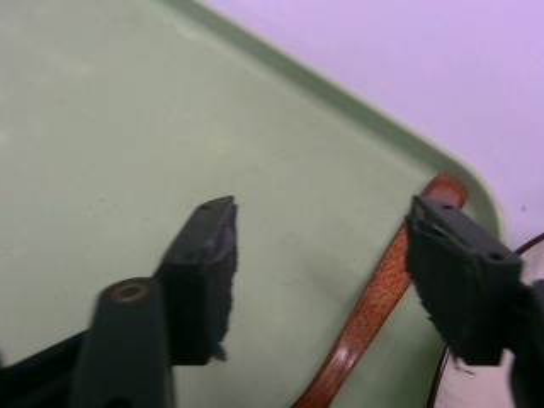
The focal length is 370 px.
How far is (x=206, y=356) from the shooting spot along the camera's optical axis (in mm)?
74

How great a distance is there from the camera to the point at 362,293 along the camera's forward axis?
137 millimetres

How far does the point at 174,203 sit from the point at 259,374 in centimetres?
7.6

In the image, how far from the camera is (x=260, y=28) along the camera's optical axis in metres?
0.199

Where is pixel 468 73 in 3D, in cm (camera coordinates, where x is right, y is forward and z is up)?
(10.1, 18.4, 6.7)

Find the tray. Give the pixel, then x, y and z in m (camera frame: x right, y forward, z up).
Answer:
(60, 128), at (-0.097, 0.174, 0.035)

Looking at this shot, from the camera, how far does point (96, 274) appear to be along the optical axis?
14.9 centimetres

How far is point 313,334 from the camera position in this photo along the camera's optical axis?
13.7 cm

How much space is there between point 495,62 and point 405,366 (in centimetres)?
16.0

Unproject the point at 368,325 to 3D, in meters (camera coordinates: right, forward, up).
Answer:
(0.035, 0.131, -0.044)

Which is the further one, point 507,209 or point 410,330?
point 507,209

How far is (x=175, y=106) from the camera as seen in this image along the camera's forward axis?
177mm

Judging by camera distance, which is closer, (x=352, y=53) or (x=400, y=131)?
(x=400, y=131)

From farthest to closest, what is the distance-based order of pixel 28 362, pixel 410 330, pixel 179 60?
pixel 179 60 → pixel 410 330 → pixel 28 362

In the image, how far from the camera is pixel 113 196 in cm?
16.1

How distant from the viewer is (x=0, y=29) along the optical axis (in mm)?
198

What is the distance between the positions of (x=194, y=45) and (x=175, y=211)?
0.091 m

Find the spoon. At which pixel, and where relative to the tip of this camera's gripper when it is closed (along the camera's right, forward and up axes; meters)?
(374, 306), offset (0.023, 0.022, -0.031)

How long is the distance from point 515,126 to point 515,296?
138mm
